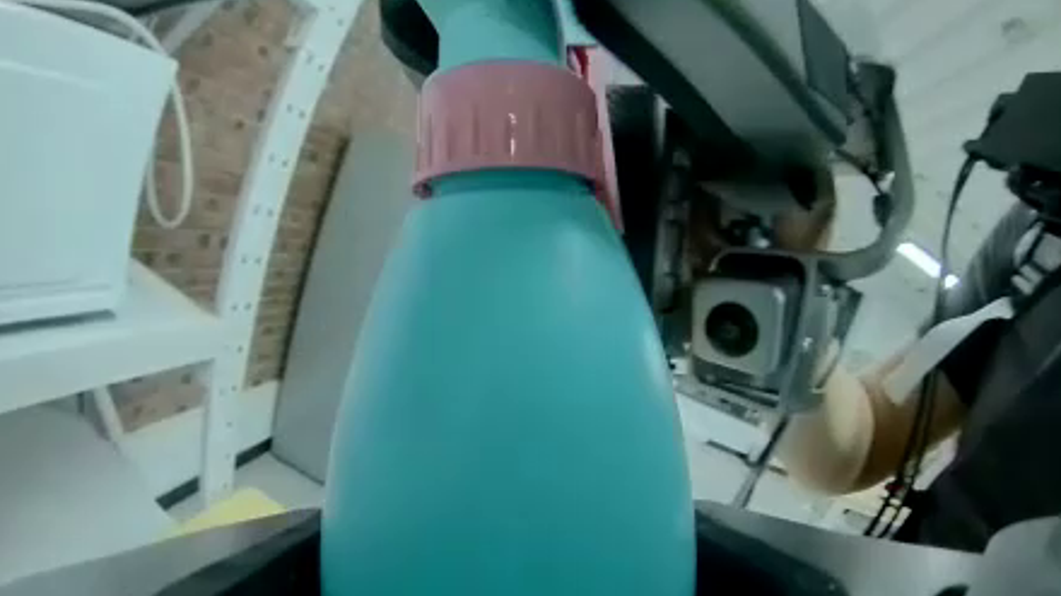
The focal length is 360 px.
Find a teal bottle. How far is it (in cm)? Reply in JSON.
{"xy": [510, 539], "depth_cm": 5.3}
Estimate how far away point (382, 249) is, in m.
1.271
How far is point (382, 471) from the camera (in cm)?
6.2
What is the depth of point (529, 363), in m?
0.061
